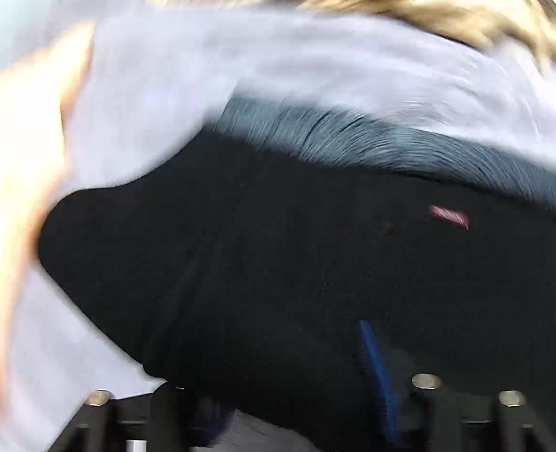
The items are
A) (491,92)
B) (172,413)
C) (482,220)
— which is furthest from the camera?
(491,92)

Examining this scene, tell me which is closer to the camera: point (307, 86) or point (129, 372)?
point (129, 372)

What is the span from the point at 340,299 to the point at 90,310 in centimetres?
13.7

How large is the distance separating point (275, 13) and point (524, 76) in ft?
1.08

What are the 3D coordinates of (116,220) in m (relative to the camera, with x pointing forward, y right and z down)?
(0.173, -0.105, -0.005)

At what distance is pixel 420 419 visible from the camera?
0.06 meters

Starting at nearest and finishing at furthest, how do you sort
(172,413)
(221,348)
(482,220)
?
1. (172,413)
2. (221,348)
3. (482,220)

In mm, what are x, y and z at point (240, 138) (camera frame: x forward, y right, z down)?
(215, -28, -66)

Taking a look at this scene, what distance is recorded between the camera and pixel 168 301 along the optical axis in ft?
0.44

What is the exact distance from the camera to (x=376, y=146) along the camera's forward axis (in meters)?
0.19

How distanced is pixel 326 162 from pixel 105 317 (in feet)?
0.55

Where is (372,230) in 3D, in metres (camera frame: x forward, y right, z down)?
(0.163, 0.053, 0.002)

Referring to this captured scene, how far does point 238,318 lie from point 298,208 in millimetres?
76

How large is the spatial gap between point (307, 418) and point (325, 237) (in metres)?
0.10

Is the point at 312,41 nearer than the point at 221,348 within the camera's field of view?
No

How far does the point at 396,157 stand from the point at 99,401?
0.666ft

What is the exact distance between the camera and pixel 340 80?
249 mm

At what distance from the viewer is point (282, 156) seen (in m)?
0.20

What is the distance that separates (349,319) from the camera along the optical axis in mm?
133

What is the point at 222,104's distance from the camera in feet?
0.81

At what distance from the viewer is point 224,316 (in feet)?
0.42

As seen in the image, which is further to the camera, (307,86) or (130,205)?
(307,86)

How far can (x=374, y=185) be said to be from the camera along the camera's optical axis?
0.599 feet
